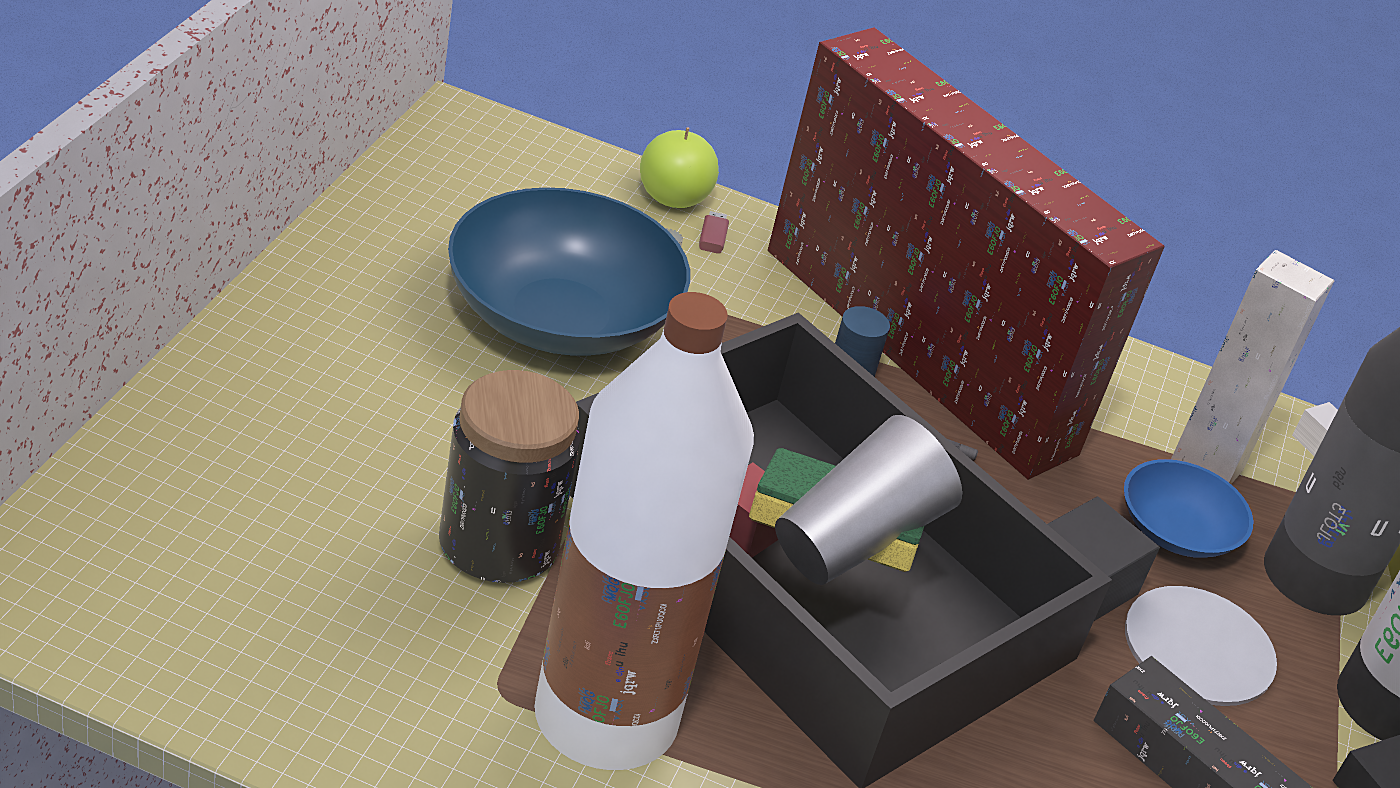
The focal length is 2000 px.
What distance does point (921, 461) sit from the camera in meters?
1.24

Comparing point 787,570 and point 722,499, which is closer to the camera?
point 722,499

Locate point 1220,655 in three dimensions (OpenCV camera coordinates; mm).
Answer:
(346, 174, 1329)

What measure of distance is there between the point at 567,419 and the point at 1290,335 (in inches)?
20.22

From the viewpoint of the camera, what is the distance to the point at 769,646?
3.994 feet

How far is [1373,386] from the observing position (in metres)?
1.28

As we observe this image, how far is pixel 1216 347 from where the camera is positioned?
2.90 meters

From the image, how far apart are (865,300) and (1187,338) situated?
150.1 cm

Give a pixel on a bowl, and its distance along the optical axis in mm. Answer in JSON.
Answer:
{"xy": [1187, 508], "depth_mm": 1437}

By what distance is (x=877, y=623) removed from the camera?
1296mm

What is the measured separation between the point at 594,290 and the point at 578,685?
1.463 ft

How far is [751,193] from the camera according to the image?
2982mm

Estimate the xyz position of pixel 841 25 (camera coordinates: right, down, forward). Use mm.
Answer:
(242, -629, 3415)

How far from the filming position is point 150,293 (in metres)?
1.33

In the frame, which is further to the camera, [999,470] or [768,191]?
[768,191]

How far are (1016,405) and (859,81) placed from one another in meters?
0.26

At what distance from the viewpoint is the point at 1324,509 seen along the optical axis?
4.401 feet

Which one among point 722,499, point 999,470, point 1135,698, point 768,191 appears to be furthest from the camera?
point 768,191
